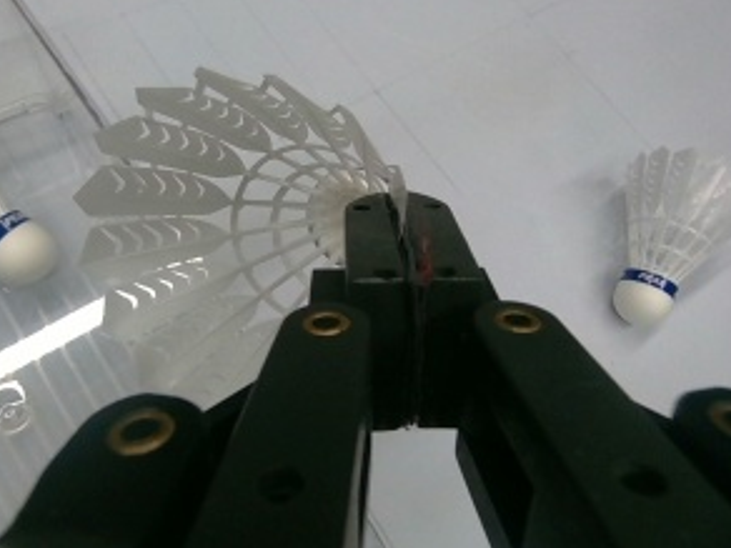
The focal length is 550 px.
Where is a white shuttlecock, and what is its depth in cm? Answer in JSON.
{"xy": [697, 198], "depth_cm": 24.5}
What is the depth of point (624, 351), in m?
0.263
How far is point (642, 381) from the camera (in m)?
0.260
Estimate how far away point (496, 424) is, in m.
0.074
